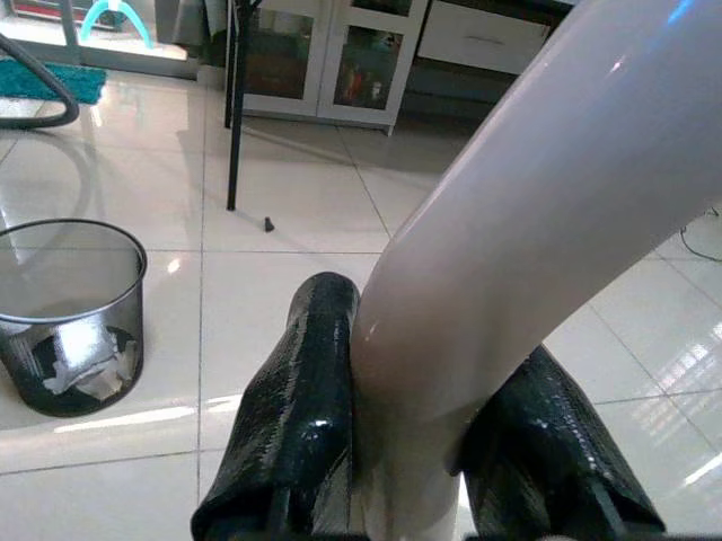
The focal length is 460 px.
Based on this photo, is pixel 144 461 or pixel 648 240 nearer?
pixel 648 240

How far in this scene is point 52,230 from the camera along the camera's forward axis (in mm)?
760

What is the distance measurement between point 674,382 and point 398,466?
1301 millimetres

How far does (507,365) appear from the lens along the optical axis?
5.8 cm

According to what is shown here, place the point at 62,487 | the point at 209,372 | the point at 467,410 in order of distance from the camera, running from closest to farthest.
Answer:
the point at 467,410, the point at 62,487, the point at 209,372

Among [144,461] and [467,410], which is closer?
[467,410]

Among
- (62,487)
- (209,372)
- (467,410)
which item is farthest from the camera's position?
(209,372)

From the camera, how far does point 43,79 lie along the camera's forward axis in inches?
47.23

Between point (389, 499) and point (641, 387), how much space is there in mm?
1216

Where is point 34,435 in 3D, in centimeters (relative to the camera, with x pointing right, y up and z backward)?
(-51.5, -26.6, -72.5)

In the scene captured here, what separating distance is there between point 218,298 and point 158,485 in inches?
16.08

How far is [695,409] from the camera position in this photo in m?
1.04

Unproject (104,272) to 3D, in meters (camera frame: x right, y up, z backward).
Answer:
(-0.454, -0.007, -0.812)

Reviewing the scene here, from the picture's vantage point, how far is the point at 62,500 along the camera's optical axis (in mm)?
664

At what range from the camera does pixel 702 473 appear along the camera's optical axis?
2.992ft

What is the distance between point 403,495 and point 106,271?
86.7 cm

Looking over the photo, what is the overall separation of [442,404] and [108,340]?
0.74m

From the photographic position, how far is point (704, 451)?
3.135ft

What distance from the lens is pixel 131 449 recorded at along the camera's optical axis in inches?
29.07

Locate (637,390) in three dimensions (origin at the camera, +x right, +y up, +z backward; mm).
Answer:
(648, -285, -1055)

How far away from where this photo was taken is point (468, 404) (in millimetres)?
61

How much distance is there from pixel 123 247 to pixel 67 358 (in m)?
0.20

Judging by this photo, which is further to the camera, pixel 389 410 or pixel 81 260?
pixel 81 260
